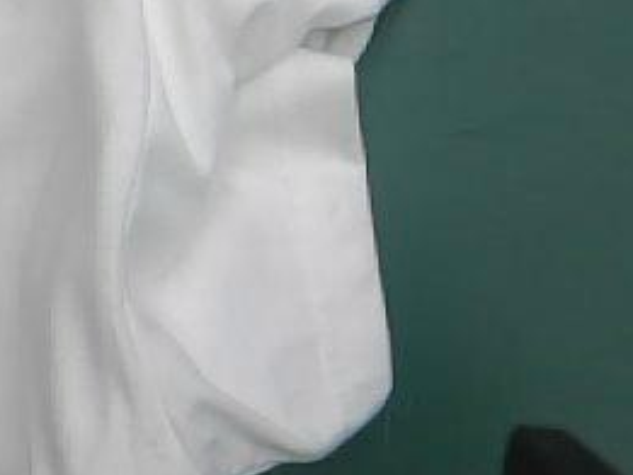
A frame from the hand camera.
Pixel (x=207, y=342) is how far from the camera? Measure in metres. 0.319 metres
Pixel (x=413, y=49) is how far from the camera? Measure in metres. 0.322 metres
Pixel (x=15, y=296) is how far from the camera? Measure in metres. 0.318 metres
